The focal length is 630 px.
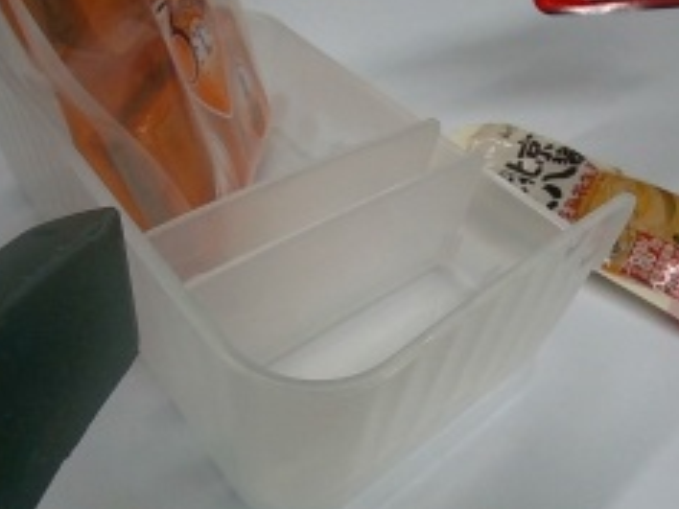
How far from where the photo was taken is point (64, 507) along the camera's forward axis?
190mm

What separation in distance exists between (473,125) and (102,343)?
0.951 feet

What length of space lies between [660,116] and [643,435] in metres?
0.250

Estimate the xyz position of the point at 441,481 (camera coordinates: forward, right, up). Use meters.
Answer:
(0.203, 0.034, -0.075)

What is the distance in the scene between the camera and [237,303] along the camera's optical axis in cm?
19.0

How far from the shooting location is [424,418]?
0.578 feet

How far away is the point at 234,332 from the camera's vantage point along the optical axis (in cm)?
19.9

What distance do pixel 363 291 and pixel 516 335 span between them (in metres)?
0.071

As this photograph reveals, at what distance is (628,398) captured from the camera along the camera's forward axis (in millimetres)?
232

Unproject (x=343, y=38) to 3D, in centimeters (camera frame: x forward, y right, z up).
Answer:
(42.4, 0.4, 14.6)

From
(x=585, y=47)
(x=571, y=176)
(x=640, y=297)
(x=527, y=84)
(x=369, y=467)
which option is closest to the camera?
(x=369, y=467)

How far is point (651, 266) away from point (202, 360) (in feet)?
0.703

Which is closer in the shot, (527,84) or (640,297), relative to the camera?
(640,297)

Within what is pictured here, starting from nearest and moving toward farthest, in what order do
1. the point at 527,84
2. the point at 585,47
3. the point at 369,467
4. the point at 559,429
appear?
the point at 369,467
the point at 559,429
the point at 527,84
the point at 585,47

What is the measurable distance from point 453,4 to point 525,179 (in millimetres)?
234

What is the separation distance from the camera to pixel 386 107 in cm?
26.7

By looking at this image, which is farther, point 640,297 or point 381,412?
point 640,297

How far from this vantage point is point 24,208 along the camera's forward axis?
0.279 metres

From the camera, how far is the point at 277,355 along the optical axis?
0.749ft

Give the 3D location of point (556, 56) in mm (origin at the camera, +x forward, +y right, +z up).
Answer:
(439, 157, 143)

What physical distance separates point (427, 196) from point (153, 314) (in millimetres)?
109

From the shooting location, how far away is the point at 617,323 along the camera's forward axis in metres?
0.259

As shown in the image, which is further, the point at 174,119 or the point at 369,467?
the point at 174,119
